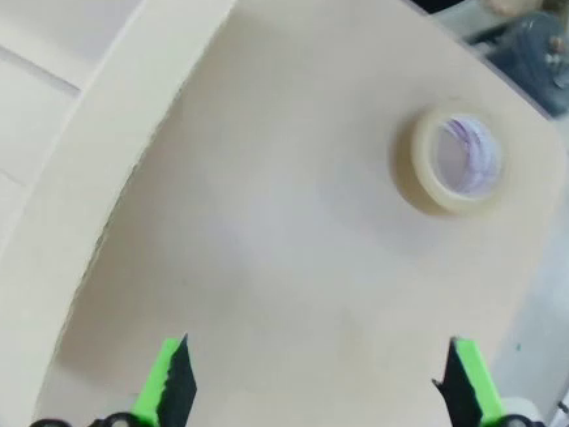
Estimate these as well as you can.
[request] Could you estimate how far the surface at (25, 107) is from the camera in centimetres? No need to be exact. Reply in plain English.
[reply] Looking through the camera, the surface at (25, 107) is about 37 cm away.
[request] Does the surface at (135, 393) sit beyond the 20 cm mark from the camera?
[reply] Yes
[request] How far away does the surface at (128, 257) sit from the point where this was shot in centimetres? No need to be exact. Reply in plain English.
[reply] From the viewpoint of this photo, the surface at (128, 257) is 39 cm away.
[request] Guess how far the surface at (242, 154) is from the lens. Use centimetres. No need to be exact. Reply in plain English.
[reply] From the lens, the surface at (242, 154) is about 42 cm away.
